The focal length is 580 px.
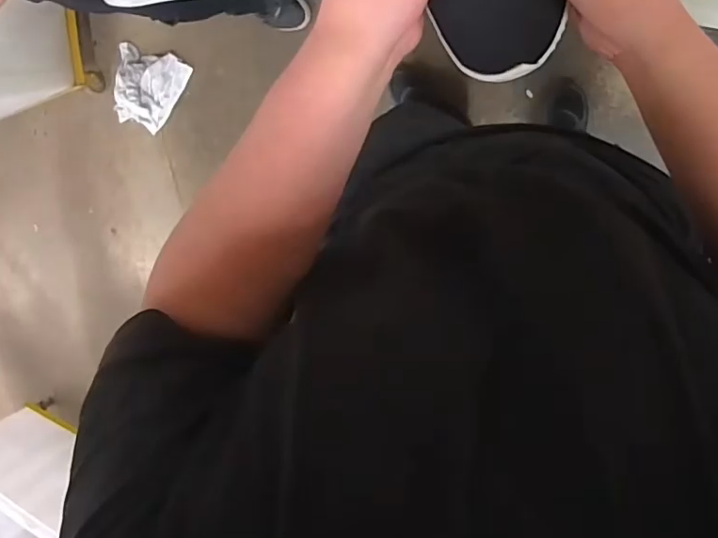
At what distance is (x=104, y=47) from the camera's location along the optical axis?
6.107ft

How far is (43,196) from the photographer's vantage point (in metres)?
2.375

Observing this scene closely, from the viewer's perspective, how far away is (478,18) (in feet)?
0.987

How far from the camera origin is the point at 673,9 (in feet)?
0.853

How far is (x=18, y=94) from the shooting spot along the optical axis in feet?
4.884

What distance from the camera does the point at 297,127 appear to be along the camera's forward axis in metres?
0.315

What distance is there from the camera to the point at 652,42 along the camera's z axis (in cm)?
27.0

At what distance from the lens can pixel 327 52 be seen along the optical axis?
0.301m

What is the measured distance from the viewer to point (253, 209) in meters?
0.334

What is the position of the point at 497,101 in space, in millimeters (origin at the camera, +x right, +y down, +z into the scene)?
(360, -436, 1432)
